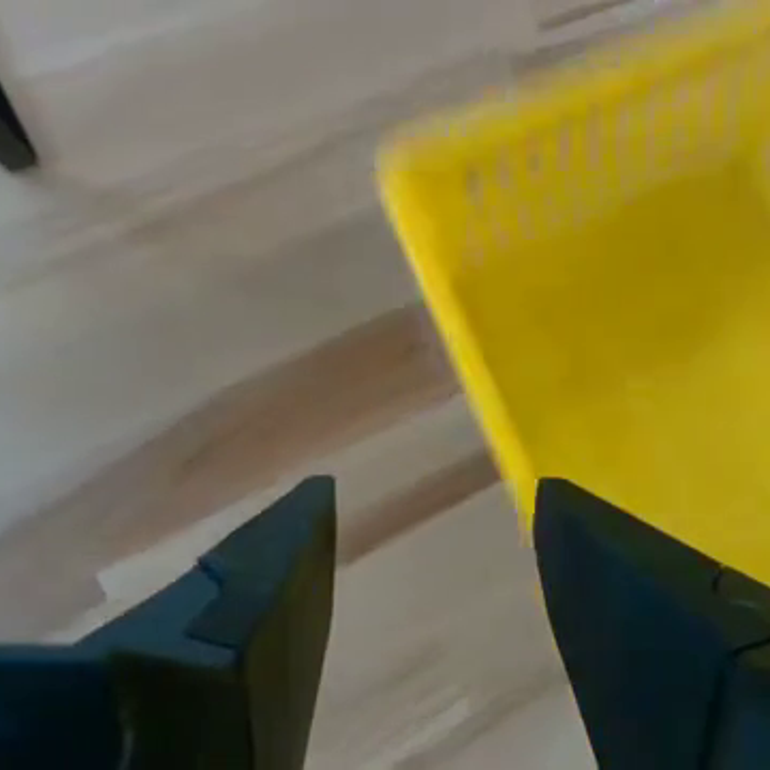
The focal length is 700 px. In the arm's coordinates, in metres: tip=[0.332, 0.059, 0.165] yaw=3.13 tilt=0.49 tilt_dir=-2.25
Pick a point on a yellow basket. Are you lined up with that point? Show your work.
Yellow basket: at (734, 236)
Going straight down, the gripper lands at: (271, 450)
Error right in the picture ~ 0.193 m
Error up in the picture ~ 0.091 m
Picture right, in the arm's axes = (cos(yaw), sin(yaw)) = (cos(3.13), sin(3.13)) = (-1.000, 0.012)
Picture up, in the arm's axes = (-sin(yaw), cos(yaw)) = (-0.012, -1.000)
Move = error right * picture right + error up * picture up = 0.193 * (-1.000, 0.012) + 0.091 * (-0.012, -1.000) = (-0.194, -0.089) m
Target = tip + move = (0.332, 0.059) + (-0.194, -0.089) = (0.138, -0.030) m
Length of the move = sqrt((-0.194)**2 + (-0.089)**2) = 0.213 m
Lined up (within 0.02 m)? 0.213 >= 0.02, so no
